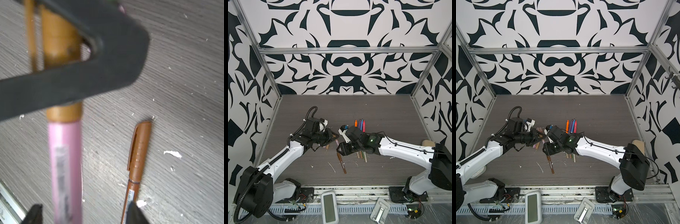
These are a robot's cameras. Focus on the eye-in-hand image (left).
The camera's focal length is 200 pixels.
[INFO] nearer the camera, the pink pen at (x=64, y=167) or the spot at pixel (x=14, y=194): The pink pen at (x=64, y=167).
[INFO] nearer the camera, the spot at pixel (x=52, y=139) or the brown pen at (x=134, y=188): The spot at pixel (x=52, y=139).
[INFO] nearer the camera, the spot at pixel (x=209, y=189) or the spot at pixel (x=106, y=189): The spot at pixel (x=209, y=189).
